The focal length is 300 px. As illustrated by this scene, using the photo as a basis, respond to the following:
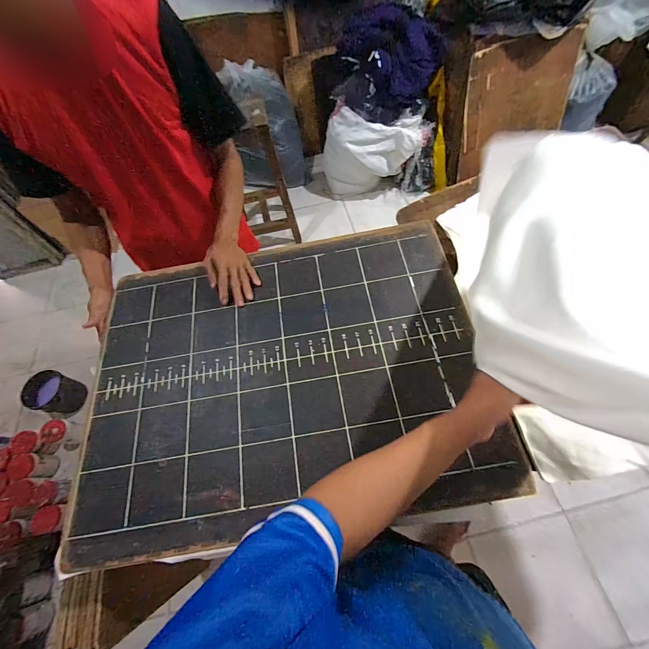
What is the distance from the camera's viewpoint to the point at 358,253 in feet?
2.36

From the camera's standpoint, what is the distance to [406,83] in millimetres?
1668

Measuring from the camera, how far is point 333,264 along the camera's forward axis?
2.352ft

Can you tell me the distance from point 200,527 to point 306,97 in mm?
2534

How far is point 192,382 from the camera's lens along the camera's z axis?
62.3 centimetres

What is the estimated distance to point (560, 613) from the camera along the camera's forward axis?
110.5 centimetres

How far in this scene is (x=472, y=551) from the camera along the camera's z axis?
1.20m

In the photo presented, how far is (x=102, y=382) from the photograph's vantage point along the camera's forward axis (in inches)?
24.96

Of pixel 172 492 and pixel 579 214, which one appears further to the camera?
pixel 579 214

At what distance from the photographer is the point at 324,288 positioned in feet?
2.27

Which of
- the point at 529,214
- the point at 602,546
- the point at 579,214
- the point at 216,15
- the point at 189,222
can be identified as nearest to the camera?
the point at 529,214

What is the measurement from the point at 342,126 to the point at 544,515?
7.172 ft

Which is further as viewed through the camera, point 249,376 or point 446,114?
point 446,114

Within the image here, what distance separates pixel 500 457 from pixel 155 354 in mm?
705

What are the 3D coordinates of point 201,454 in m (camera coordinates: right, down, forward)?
(-0.228, 0.242, 0.561)

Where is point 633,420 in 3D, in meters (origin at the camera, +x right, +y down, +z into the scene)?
(0.219, 0.068, 0.214)

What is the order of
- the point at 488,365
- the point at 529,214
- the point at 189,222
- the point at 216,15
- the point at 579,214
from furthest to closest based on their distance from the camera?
the point at 216,15 → the point at 189,222 → the point at 579,214 → the point at 529,214 → the point at 488,365

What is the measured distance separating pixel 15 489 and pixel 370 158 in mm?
2436

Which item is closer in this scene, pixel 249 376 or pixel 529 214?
pixel 529 214

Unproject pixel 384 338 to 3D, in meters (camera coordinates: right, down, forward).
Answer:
(0.124, 0.030, 0.625)

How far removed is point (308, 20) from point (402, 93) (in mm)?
853

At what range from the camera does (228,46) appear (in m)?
1.91

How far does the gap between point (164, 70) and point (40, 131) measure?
30.0cm
